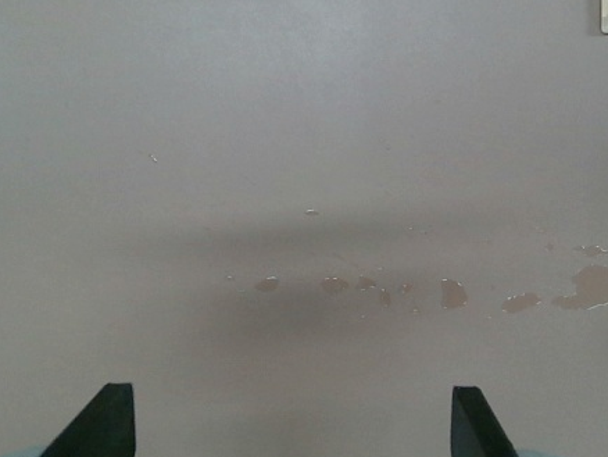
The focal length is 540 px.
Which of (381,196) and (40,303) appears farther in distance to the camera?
(40,303)

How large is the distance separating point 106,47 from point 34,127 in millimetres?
116

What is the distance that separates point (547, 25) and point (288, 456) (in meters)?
0.568

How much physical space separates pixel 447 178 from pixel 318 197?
142 millimetres

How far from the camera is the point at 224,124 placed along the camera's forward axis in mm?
572

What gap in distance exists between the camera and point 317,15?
54.3 cm

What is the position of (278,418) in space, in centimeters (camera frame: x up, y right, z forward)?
(-22.3, -2.9, 64.8)

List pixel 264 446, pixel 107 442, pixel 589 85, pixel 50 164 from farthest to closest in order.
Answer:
pixel 264 446 → pixel 50 164 → pixel 589 85 → pixel 107 442

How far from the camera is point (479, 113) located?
1.842ft

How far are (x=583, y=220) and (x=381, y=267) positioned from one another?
23.2 centimetres

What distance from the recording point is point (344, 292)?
61.1cm

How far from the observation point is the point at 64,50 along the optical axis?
0.559m

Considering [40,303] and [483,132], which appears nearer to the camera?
[483,132]

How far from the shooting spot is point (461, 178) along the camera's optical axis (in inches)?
22.76

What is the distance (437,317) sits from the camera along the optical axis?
61.5 centimetres

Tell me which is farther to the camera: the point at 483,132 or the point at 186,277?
the point at 186,277

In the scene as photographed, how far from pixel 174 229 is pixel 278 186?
0.125 m

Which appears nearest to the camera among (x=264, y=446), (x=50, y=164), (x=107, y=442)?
(x=107, y=442)

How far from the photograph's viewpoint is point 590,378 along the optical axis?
627 mm

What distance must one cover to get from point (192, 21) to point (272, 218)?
8.79 inches

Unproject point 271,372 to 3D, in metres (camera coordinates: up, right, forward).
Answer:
(-0.166, -0.037, 0.635)

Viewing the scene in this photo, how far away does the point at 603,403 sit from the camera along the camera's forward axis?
24.94 inches

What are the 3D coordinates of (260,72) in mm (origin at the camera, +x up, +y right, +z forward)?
(163, -46, 558)
